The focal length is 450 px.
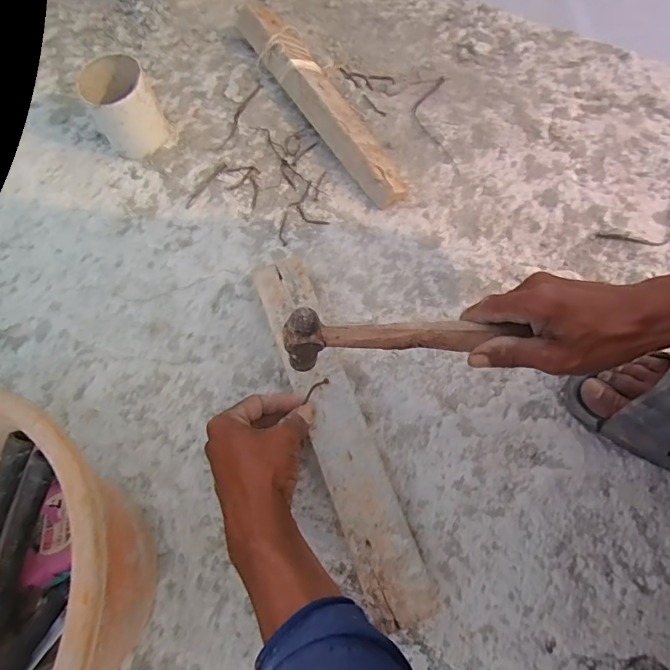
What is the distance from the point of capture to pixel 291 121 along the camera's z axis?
598mm

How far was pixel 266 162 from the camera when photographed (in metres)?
0.575

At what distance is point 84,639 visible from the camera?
235 millimetres

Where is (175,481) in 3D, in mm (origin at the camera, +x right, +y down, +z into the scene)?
(-159, 145, 449)

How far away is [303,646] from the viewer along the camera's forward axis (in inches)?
9.64

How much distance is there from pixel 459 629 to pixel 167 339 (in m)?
0.398

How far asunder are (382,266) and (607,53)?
18.26 inches

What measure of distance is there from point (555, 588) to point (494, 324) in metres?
0.253

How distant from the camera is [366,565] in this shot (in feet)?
1.248

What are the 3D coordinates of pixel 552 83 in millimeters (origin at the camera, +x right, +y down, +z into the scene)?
(296, -342, 615)

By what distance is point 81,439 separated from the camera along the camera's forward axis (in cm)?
46.2

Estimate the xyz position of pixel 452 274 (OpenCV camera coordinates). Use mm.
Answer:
(134, -70, 516)

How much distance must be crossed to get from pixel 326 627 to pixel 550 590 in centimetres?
25.8

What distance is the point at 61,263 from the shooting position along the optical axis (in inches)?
20.90

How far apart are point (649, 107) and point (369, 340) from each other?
22.40 inches

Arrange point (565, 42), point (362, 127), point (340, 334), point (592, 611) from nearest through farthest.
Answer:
point (340, 334), point (592, 611), point (362, 127), point (565, 42)

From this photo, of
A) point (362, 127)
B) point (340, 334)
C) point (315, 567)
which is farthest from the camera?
point (362, 127)

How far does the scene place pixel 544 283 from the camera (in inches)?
12.54

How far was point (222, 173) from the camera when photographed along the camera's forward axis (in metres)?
0.563

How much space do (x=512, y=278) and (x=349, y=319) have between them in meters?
0.189

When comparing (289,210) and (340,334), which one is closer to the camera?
(340,334)

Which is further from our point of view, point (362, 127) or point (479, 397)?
point (362, 127)
